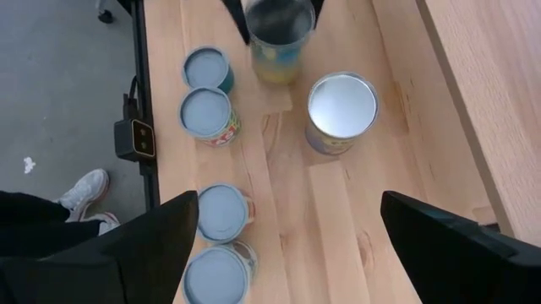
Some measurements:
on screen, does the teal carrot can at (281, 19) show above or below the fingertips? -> In the camera image, the teal carrot can at (281, 19) is above the fingertips.
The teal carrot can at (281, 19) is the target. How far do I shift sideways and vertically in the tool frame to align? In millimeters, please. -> 1 millimeter right and 84 millimeters up.
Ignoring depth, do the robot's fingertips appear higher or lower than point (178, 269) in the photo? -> In the photo, the robot's fingertips appear higher than point (178, 269).
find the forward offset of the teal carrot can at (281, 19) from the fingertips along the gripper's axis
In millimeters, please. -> Roughly 196 millimeters.
